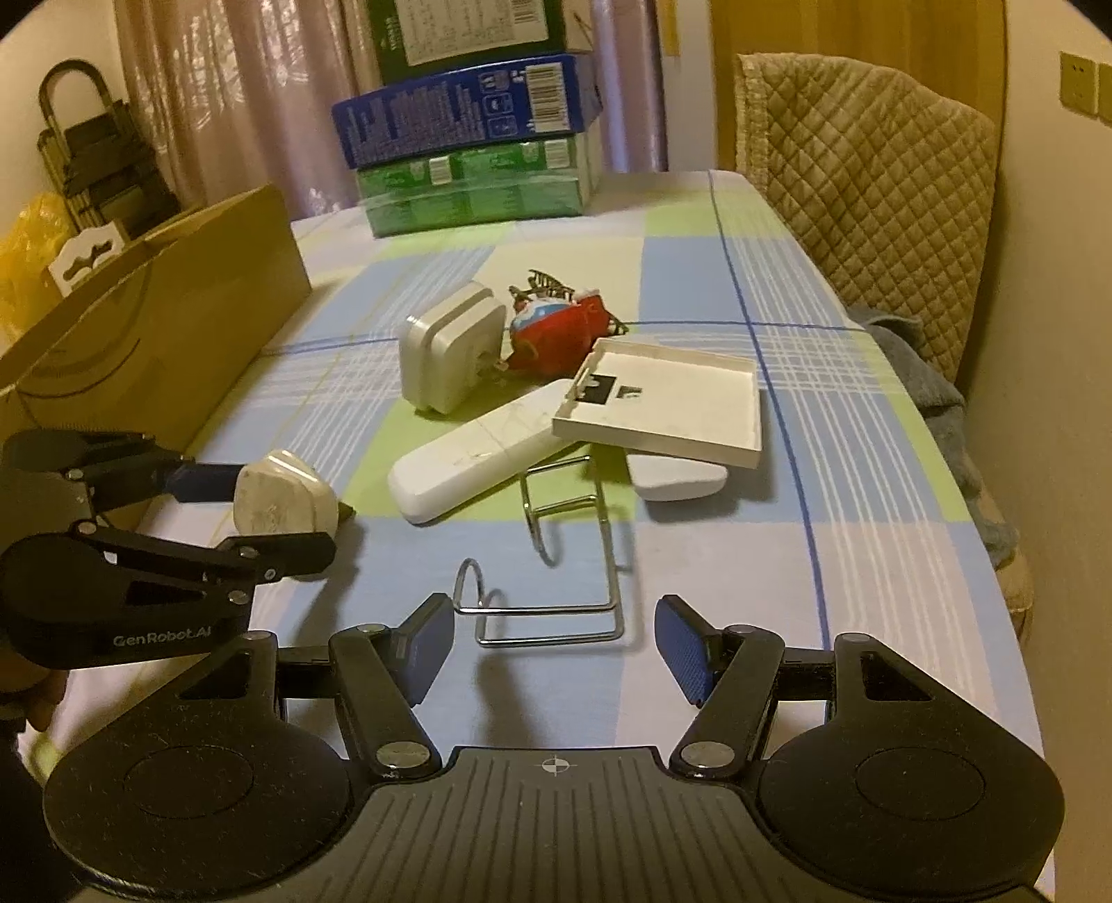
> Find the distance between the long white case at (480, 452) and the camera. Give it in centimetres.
In this image, the depth of the long white case at (480, 452) is roughly 24.1 centimetres.
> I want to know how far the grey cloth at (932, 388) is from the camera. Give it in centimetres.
Seen from the camera, the grey cloth at (932, 388) lies at a depth of 54.6 centimetres.
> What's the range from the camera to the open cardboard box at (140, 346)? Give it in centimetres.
The range from the camera to the open cardboard box at (140, 346) is 25.6 centimetres.
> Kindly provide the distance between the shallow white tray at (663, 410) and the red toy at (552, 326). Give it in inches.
The vector from the shallow white tray at (663, 410) to the red toy at (552, 326) has a length of 3.2 inches.
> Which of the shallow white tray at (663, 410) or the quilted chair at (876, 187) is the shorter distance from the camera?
Of the shallow white tray at (663, 410) and the quilted chair at (876, 187), the one in front from the camera's view is the shallow white tray.
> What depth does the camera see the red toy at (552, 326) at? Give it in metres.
In camera coordinates, the red toy at (552, 326) has a depth of 0.275 metres.
